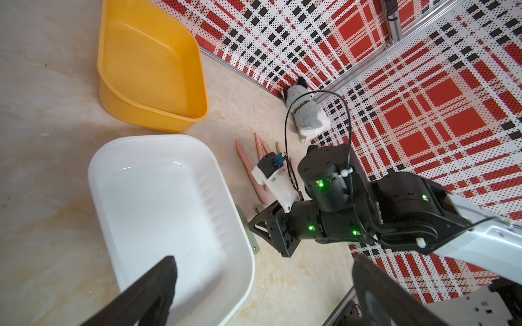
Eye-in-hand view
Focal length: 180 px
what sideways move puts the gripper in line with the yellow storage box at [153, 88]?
left 21.4 centimeters
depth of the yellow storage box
35.5 centimeters
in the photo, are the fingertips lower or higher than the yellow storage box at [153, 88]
lower
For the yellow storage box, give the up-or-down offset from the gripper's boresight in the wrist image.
up 4.5 centimeters
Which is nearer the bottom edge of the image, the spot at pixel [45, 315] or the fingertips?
the spot at pixel [45, 315]
